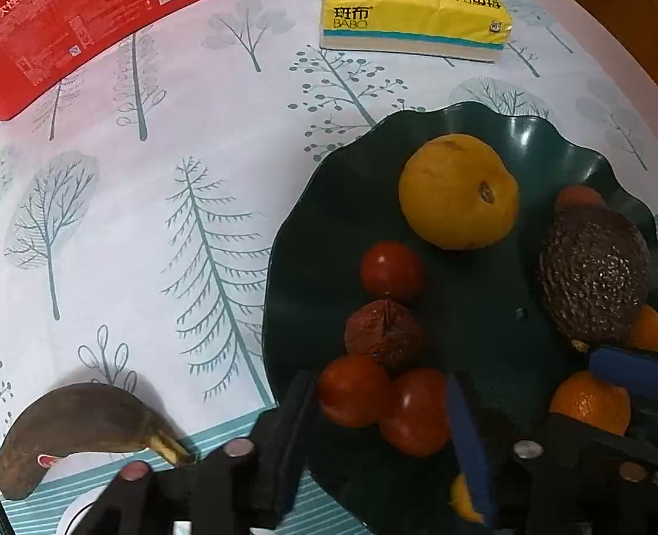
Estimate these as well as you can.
Range to the point at [152, 151]? Answer in cm. Round it.
Approx. 20 cm

Find the distance between the point at [334, 31] and the camera. Answer in cm. Round it.
Approx. 21 cm

Distance between the point at [334, 31] and the point at [549, 143] please
Answer in cm. Round it.
Approx. 16 cm

I need to know if the point at [519, 122] is closer than 34 cm to the camera. (yes/no)
Yes

Can you estimate how far the point at [519, 122] is from the point at [536, 220]? Answer in cm. Round it.
Approx. 6 cm

Along the viewing direction, how far away is the point at [536, 220]? Answer in cm. Round it.
Approx. 18 cm

So how far away from us is the point at [653, 200] in this picture? Answer in cm. Round it.
Approx. 19 cm

